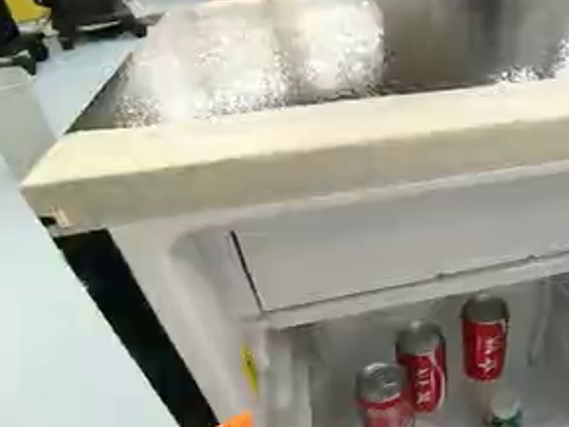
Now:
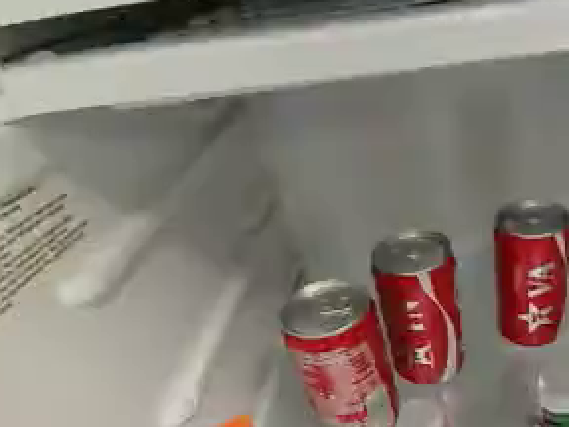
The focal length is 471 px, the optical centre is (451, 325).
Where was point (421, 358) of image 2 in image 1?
[426, 398]
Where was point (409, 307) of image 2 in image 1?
[421, 372]
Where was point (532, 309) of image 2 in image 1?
[487, 360]
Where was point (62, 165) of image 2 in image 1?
[269, 337]
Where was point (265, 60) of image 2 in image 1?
[394, 299]
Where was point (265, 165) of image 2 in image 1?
hidden
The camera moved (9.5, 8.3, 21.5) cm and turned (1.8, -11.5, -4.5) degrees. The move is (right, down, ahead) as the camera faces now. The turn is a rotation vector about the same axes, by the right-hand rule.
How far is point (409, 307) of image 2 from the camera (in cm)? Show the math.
Match in image 1: (421, 372)
Lens distortion: small
Without the rotation = (421, 372) rotated by (-1.8, 11.5, 4.5) degrees = (512, 389)
Disparity in x = 512 - 409 = 103 px
Pixels from centre = 512 - 451 = 61 px
Depth = (focal length * move right - pixels from centre * move ahead) / disparity = (471 * 9.5 - 61 * 21.5) / 103 = (4474.5 - 1311.5) / 103 = 3163 / 103 = 30.7 cm
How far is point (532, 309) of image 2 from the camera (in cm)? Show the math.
Match in image 1: (487, 360)
Lens distortion: small
Without the rotation = (487, 360) rotated by (-1.8, 11.5, 4.5) degrees = (581, 383)
Disparity in y = 383 - 309 = 74 px
Pixels from centre = 383 - 325 = 58 px
Depth = (focal length * move down - pixels from centre * move ahead) / disparity = (471 * 8.3 - 58 * 21.5) / 74 = (3909.3 - 1247) / 74 = 2662.3 / 74 = 36.0 cm
